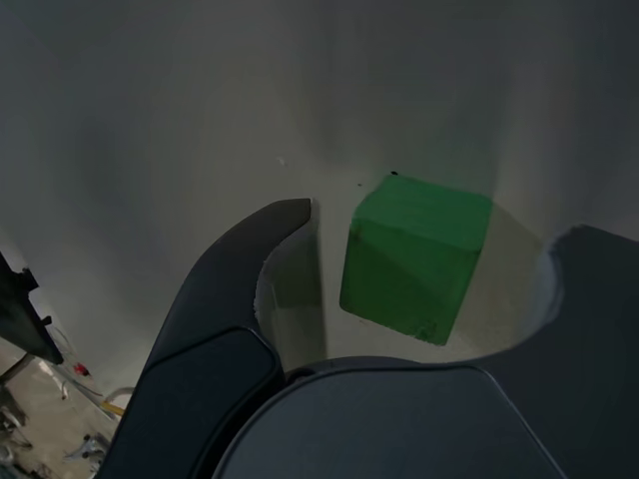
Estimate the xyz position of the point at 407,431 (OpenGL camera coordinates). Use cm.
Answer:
(1.2, -2.6, -5.2)

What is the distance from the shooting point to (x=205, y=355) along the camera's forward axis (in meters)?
0.069

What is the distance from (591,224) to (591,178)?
1.6cm

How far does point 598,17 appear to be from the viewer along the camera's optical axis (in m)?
0.104

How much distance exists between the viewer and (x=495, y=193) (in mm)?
138

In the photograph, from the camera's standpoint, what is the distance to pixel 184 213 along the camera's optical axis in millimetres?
217

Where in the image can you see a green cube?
[413,255]

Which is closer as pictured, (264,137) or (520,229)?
(520,229)

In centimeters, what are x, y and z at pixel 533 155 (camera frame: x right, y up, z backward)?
(7.1, 2.8, -12.6)

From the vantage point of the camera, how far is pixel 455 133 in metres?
0.134

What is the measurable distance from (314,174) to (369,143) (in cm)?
2.9

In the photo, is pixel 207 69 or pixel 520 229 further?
pixel 207 69

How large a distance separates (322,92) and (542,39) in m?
0.073

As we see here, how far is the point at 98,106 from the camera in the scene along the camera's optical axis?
206 millimetres

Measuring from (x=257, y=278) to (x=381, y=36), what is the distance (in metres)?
0.096

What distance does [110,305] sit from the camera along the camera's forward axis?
0.310 meters

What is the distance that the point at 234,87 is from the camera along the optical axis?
164 millimetres

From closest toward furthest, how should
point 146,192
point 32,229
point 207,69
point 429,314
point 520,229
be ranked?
point 429,314 → point 520,229 → point 207,69 → point 146,192 → point 32,229
